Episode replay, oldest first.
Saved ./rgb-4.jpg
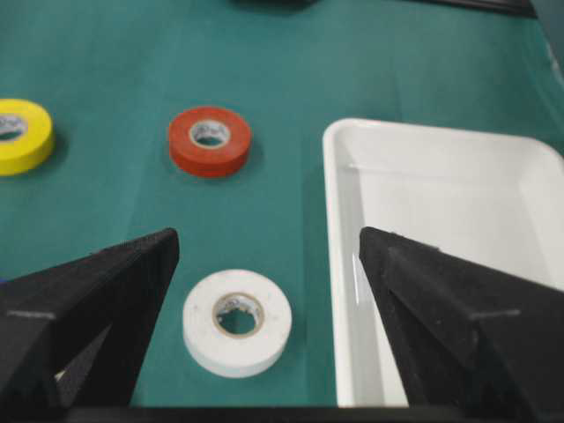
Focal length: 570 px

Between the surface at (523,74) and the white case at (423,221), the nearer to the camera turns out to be the white case at (423,221).
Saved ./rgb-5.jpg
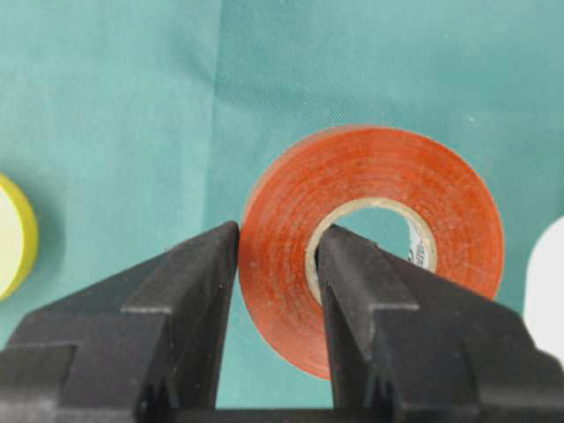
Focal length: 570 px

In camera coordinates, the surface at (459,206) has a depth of 15.3 cm.
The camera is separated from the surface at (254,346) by 30.1 cm.
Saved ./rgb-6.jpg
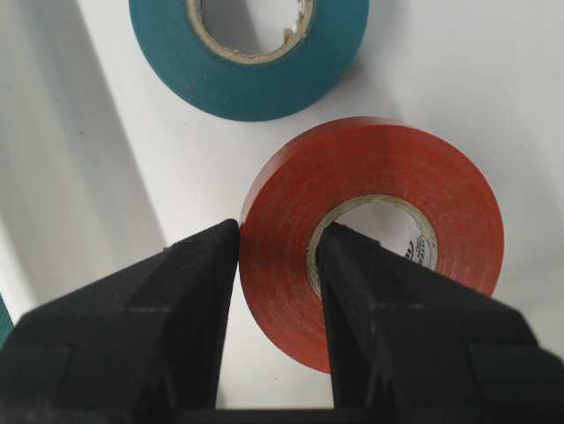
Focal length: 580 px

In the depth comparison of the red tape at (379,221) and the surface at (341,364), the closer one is the surface at (341,364).
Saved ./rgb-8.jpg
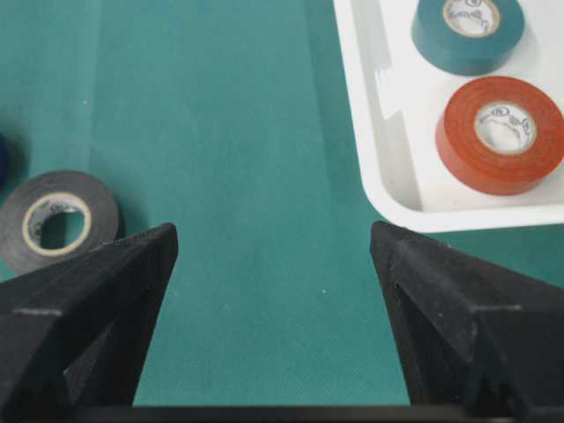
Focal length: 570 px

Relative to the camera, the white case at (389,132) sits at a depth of 35.6 cm.
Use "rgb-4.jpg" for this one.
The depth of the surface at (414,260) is 11.7 cm.
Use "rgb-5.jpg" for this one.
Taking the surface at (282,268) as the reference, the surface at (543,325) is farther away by 14.9 cm.
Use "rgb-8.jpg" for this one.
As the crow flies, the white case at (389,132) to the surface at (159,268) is 24.6 cm.
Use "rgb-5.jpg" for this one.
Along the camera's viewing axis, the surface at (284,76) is 29.0 cm out.
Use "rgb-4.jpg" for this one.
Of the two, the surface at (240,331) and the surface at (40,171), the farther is the surface at (40,171).
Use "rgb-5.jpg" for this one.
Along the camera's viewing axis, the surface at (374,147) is 15.1 cm out.
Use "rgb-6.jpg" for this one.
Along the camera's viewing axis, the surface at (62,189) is 18.1 cm out.
